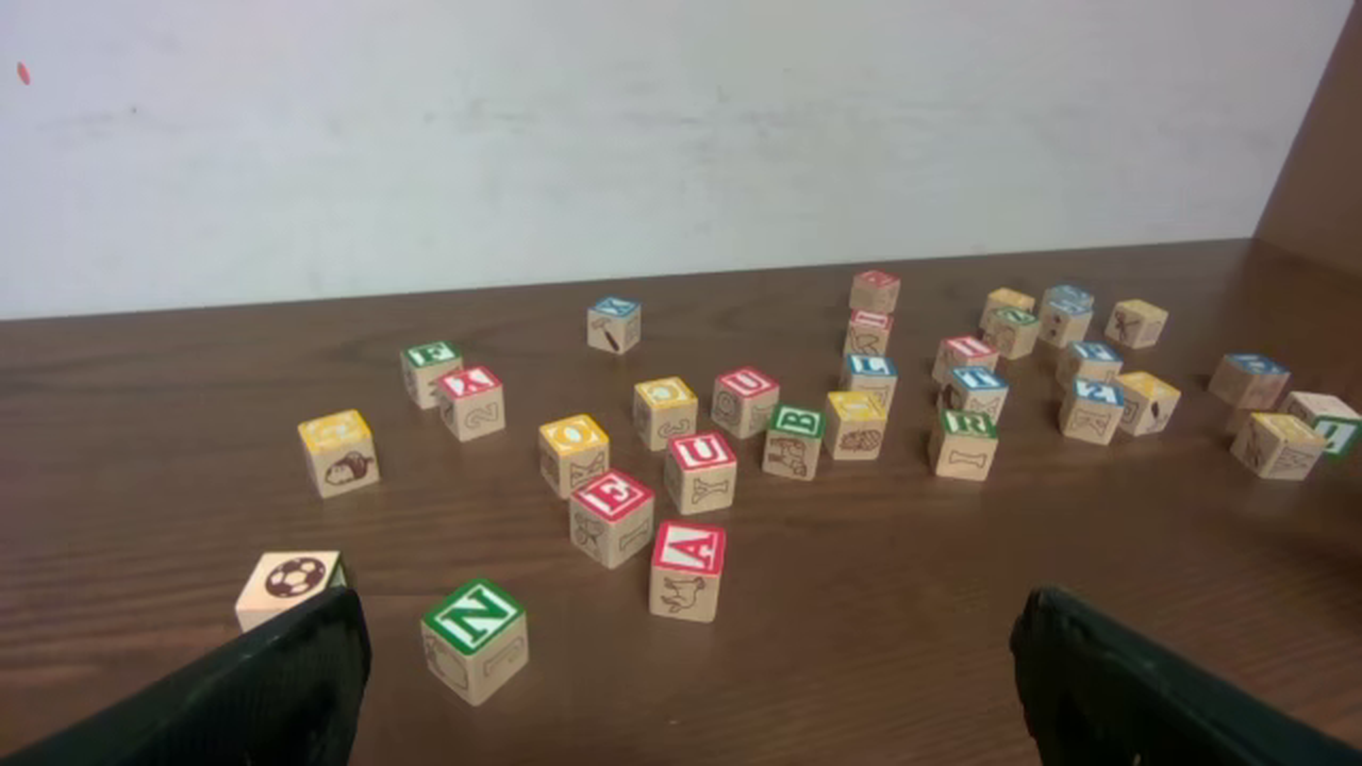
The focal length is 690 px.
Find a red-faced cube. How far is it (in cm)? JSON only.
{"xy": [703, 460], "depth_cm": 35.9}
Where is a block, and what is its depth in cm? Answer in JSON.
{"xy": [475, 628], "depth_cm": 26.0}
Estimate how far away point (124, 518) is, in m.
0.34
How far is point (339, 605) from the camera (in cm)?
9.1
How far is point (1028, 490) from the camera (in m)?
0.41
